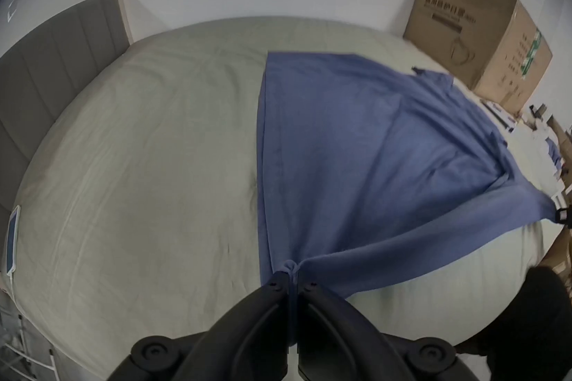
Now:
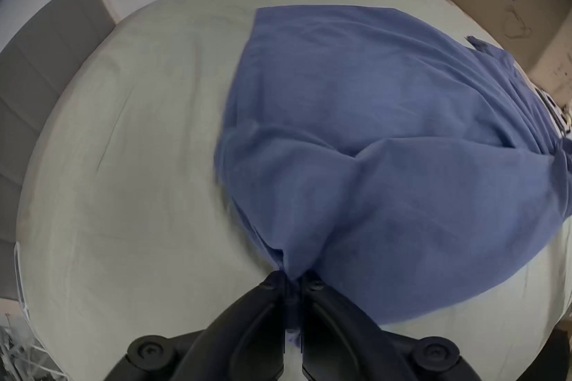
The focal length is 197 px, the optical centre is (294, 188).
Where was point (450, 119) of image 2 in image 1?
[386, 109]
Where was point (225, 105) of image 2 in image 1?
[263, 100]
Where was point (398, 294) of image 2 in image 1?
[366, 178]
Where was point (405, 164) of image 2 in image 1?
[359, 124]
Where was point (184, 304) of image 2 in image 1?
[243, 187]
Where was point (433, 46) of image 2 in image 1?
[380, 74]
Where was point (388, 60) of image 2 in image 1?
[351, 83]
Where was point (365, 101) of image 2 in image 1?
[337, 101]
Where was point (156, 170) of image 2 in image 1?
[222, 126]
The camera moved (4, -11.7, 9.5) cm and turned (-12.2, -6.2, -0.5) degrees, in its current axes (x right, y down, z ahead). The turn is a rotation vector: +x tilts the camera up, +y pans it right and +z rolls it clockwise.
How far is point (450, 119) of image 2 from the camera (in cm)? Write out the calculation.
Same point in image 1: (386, 109)
Lens distortion: too large to triangulate
Depth by eye: about 12.7 cm
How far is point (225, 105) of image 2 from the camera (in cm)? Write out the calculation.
Same point in image 1: (263, 100)
Lens distortion: too large to triangulate
Depth by eye: about 14.5 cm
